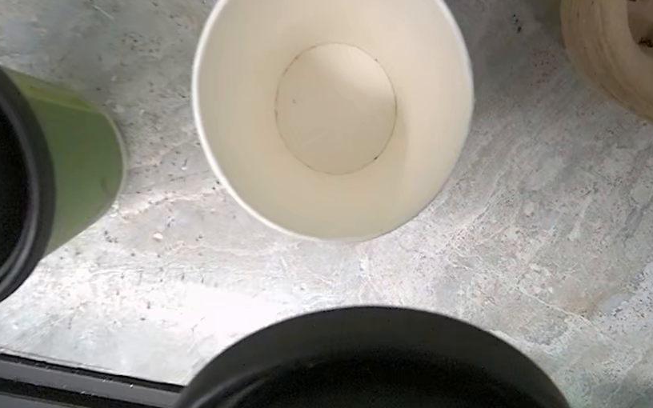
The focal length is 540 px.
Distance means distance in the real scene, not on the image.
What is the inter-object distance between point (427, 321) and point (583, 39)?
0.177 metres

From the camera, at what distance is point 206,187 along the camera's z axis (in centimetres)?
28.7

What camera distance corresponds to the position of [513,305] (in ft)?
0.955

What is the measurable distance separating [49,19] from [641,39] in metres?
0.277

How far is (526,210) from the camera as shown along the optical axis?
28.4 centimetres

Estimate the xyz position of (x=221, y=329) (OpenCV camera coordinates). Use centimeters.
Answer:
(-5.5, 6.4, 29.6)

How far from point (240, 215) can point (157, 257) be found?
4.9 centimetres

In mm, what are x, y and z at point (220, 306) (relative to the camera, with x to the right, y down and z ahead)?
(-55, 53, 294)

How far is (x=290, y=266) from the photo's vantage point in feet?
0.955

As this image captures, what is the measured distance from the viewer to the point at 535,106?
0.911ft

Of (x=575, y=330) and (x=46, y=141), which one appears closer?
(x=46, y=141)

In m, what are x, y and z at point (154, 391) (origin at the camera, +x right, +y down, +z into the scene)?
(-0.093, 0.097, 0.301)

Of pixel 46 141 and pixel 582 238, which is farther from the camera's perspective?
pixel 582 238

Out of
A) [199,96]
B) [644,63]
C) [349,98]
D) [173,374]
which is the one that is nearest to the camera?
[199,96]

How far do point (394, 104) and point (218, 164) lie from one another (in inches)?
4.99

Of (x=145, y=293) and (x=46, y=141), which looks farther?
(x=145, y=293)

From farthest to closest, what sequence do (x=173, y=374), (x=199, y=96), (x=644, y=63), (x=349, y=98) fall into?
(x=173, y=374) → (x=349, y=98) → (x=644, y=63) → (x=199, y=96)

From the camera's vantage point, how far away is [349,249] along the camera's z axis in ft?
0.949

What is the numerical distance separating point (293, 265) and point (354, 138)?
71 mm

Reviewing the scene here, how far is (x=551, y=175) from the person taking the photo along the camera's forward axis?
0.282 m

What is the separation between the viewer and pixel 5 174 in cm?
17.3

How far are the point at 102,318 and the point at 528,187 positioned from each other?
236mm

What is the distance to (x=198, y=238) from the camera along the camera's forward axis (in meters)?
0.290
